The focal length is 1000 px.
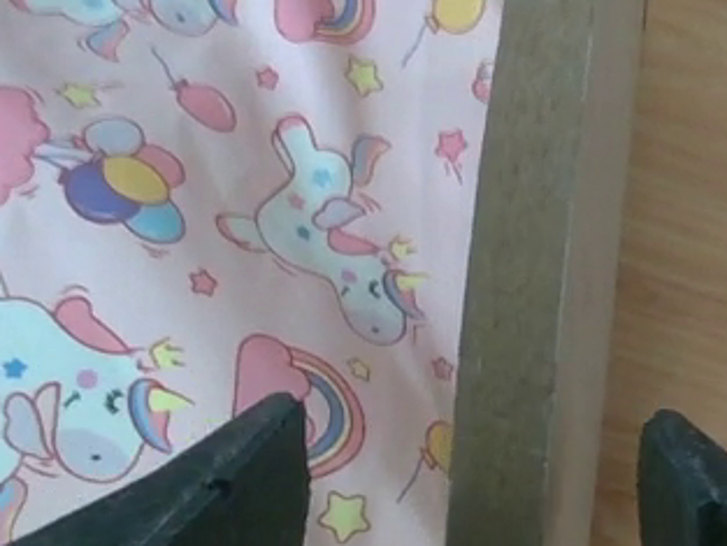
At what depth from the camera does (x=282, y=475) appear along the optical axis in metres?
0.138

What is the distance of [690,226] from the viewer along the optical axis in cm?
38.4

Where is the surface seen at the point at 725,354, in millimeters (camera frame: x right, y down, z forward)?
(138, 31, 363)

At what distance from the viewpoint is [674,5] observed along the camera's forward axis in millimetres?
423

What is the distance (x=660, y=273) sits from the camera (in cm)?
38.0

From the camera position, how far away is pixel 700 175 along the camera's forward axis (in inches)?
15.41

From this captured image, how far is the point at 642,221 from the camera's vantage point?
39.0 cm

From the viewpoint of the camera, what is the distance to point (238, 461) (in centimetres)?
12.2

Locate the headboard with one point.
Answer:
(540, 214)

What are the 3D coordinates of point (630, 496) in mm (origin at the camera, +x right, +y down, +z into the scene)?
(98, 81, 352)

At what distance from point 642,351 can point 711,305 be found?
33 mm

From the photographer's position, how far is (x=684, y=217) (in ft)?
1.269
